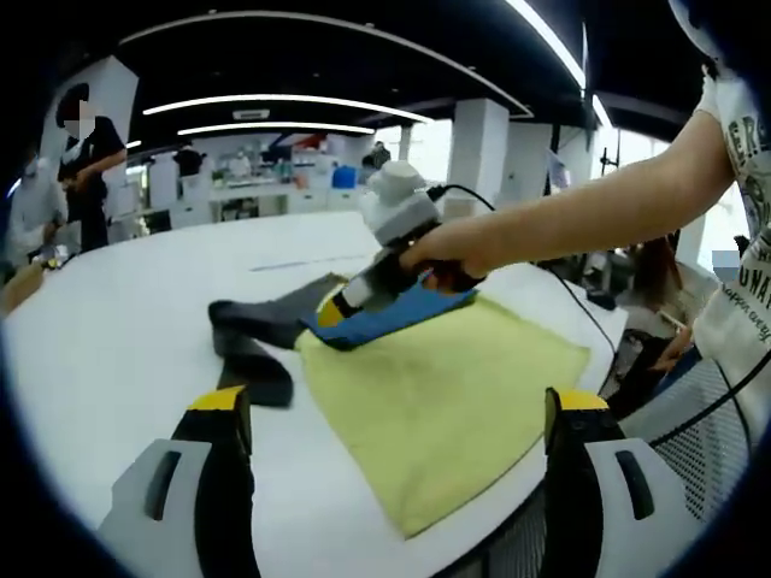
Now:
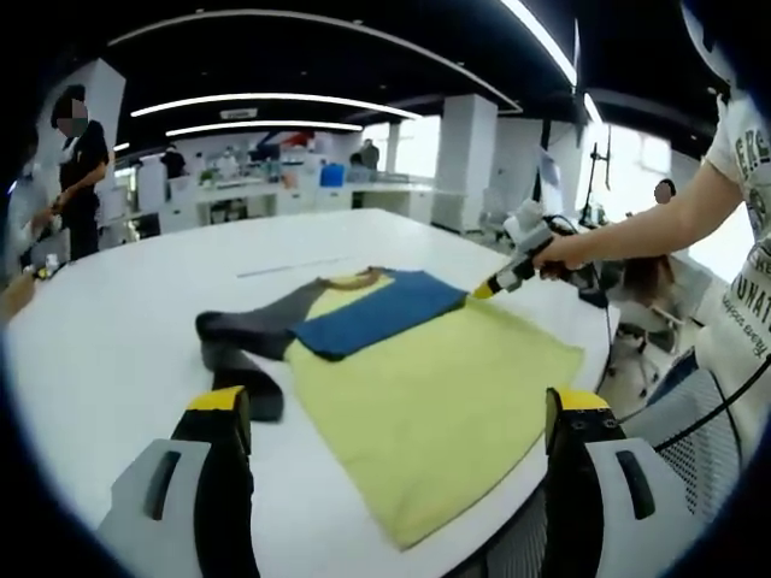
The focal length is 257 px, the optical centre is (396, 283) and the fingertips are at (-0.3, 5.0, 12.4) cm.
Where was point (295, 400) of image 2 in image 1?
[305, 387]
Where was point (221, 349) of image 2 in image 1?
[232, 336]
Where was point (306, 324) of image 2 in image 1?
[317, 316]
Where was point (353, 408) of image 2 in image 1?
[362, 397]
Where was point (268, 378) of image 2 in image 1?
[278, 365]
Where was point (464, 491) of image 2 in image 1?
[467, 483]
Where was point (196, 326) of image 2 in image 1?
[209, 314]
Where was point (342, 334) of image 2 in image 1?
[353, 325]
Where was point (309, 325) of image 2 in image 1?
[320, 317]
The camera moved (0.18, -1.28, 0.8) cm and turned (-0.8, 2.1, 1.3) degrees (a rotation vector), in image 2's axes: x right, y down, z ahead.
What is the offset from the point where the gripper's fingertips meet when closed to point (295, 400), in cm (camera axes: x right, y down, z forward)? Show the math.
In image 1: (305, 387)
Lens distortion: too large to triangulate
Estimated depth ~ 22.9 cm
Right of the camera ~ -10.4 cm
Down from the camera ~ 12.1 cm
Offset = (right, down, depth) - fingertips = (-10.4, 12.1, 22.9) - (-0.3, 5.0, 12.4) = (-10.1, 7.1, 10.5) cm
Between the fingers? no
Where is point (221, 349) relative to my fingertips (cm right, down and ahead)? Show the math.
In image 1: (232, 336)
Lens distortion: too large to triangulate
Estimated depth ~ 24.8 cm
Right of the camera ~ -21.2 cm
Down from the camera ~ 8.0 cm
Offset = (right, down, depth) - fingertips = (-21.2, 8.0, 24.8) - (-0.3, 5.0, 12.4) = (-20.9, 3.0, 12.4) cm
Between the fingers? no
